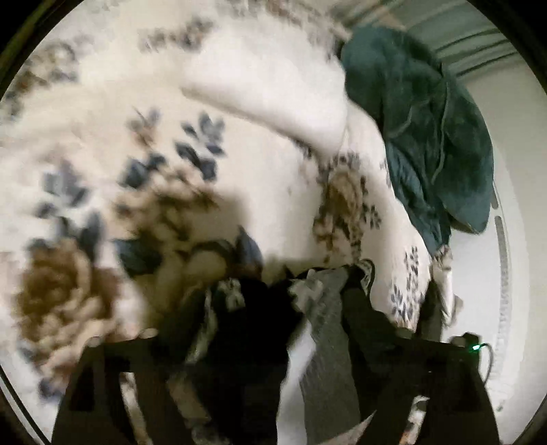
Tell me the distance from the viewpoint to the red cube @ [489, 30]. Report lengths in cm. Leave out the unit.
red cube not visible

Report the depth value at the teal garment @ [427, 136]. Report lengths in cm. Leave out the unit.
51

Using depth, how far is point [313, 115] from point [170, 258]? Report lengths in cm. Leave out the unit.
26

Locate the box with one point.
no box in view

